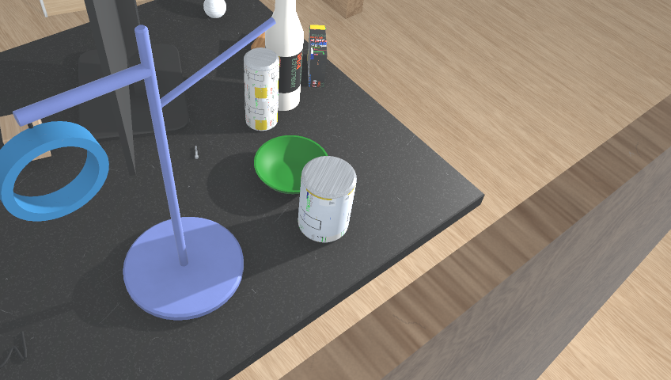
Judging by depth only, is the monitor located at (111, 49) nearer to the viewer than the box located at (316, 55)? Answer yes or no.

Yes.

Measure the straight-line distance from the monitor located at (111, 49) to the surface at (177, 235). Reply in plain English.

Straight line: 23.6 cm.

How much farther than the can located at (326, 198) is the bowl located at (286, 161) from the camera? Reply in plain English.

Depth difference is 16.8 cm.

